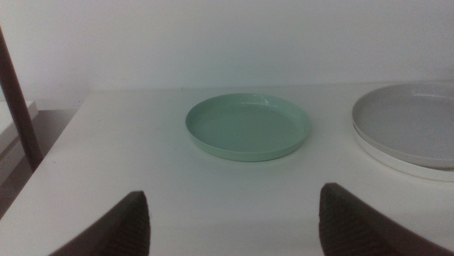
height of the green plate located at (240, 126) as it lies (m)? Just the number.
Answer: 0.016
